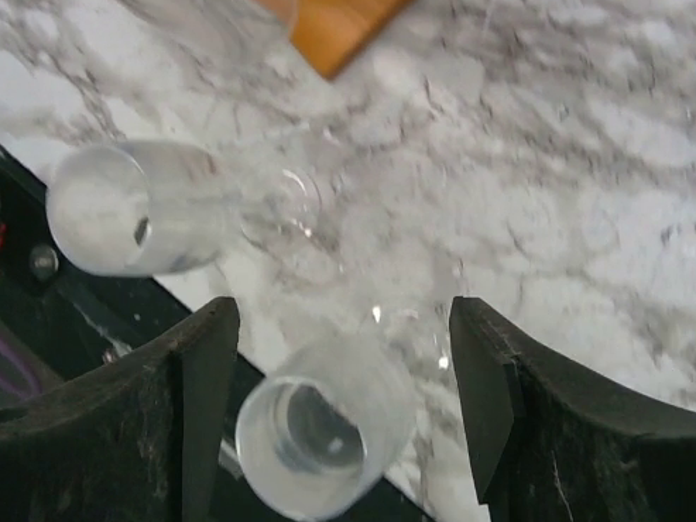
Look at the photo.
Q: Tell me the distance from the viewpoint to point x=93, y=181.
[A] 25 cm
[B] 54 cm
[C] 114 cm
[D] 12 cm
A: [A]
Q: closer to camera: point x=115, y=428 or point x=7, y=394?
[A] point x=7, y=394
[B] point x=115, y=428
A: [B]
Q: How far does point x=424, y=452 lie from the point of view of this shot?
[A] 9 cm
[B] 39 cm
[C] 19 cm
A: [B]
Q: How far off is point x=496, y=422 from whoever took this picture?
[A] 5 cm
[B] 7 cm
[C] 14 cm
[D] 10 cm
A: [D]
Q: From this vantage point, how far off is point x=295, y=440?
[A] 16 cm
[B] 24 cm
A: [B]
